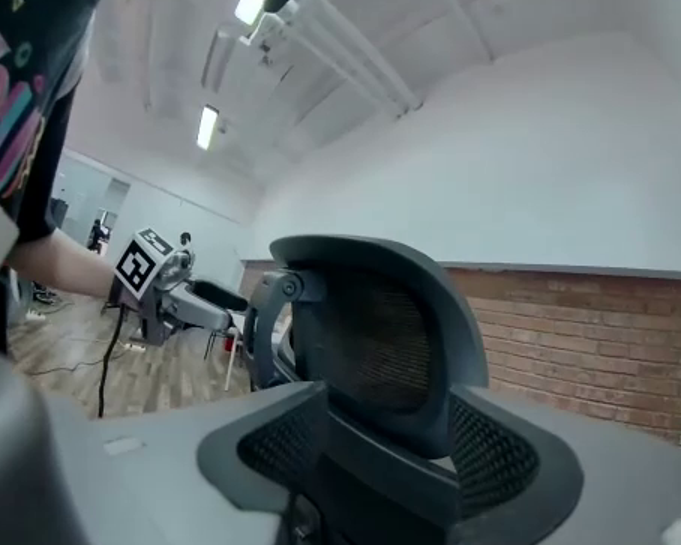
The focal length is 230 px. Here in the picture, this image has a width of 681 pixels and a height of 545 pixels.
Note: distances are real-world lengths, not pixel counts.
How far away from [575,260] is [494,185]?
0.535m

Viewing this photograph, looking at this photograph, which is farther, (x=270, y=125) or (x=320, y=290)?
(x=270, y=125)

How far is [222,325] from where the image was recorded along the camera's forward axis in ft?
0.944

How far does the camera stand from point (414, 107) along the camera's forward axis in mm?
1566

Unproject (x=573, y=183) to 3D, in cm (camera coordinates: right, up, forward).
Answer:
(93.4, 38.2, 59.6)

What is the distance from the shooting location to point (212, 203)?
4041 mm

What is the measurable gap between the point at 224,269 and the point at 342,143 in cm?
321.3

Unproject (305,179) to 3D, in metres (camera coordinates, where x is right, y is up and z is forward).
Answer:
(-0.496, 1.240, 2.966)

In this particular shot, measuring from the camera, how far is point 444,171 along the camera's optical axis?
3.894 ft

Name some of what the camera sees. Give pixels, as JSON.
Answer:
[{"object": "mesh backrest", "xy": [384, 346]}]

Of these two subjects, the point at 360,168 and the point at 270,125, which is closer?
the point at 360,168

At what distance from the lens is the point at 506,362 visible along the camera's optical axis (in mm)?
742

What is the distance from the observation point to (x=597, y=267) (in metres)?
0.494

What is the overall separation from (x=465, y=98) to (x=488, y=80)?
0.212m

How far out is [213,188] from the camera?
4.015m

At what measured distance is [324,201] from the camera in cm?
228.2

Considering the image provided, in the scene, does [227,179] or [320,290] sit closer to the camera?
[320,290]

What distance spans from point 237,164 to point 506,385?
4.897m
